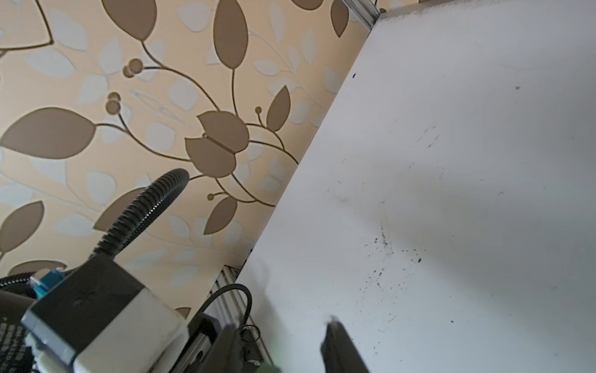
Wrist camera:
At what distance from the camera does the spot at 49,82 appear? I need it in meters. Its depth is about 0.532 meters.
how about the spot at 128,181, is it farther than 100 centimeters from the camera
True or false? False.
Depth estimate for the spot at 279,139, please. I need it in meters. Approximately 0.789 meters.
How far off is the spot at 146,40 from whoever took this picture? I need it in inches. Around 23.1 inches.
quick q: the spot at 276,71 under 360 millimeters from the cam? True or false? False.
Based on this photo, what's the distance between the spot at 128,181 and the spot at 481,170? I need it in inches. It's about 25.8 inches.
